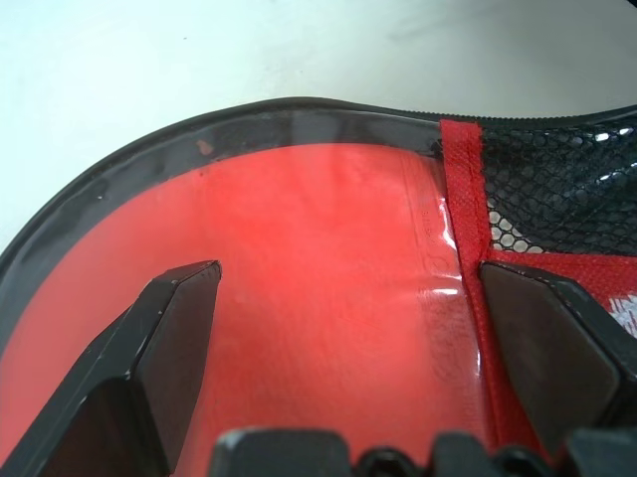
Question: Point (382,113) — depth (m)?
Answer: 0.120 m

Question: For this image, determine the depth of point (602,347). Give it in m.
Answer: 0.062 m

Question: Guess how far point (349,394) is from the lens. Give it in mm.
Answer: 95 mm

